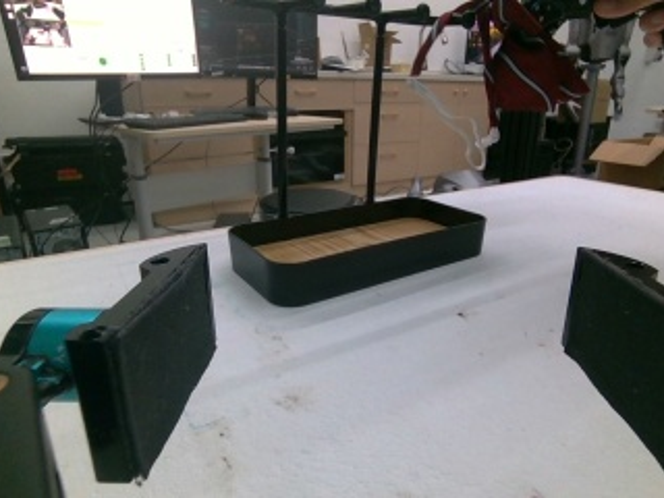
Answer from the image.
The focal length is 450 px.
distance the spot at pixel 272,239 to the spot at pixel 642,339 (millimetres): 317
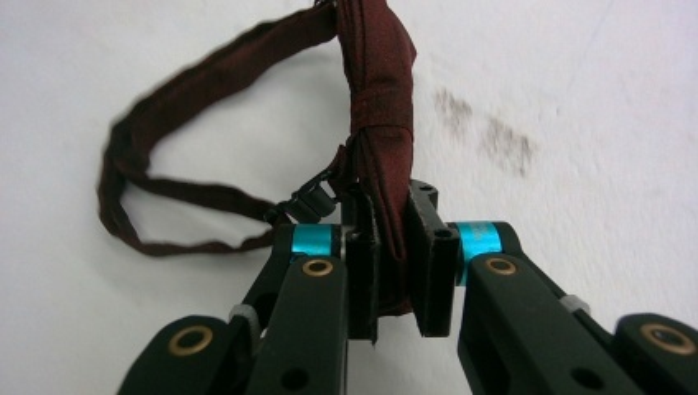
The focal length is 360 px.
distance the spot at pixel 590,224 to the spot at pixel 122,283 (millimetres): 171
